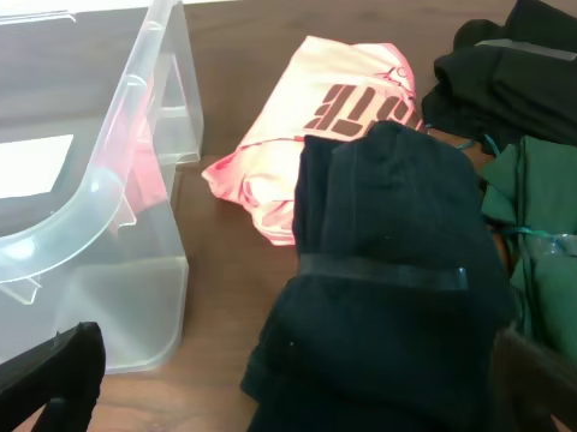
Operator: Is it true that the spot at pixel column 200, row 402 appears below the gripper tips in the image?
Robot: Yes.
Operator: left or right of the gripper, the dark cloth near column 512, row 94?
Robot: right
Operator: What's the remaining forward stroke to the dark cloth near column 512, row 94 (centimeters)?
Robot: That'd be 23.3 cm.
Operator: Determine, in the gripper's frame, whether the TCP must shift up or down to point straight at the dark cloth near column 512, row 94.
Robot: It's up.
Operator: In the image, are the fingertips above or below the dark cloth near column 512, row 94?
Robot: The fingertips appear below the dark cloth near column 512, row 94 in the image.
